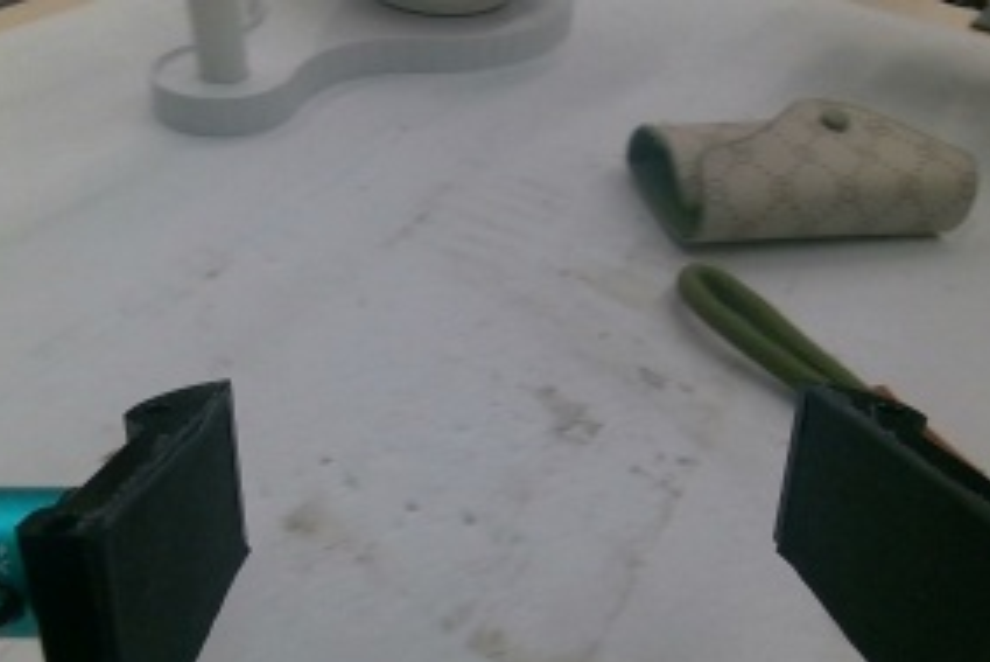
Which is at less depth: the beige patterned key pouch or the thin white post at x=215, y=61?
I'd say the beige patterned key pouch.

Figure out the length of the beige patterned key pouch.
That's around 11.7 centimetres.

Distance, the beige patterned key pouch at x=823, y=173 to the thin white post at x=215, y=61?
Roughly 22.9 centimetres.

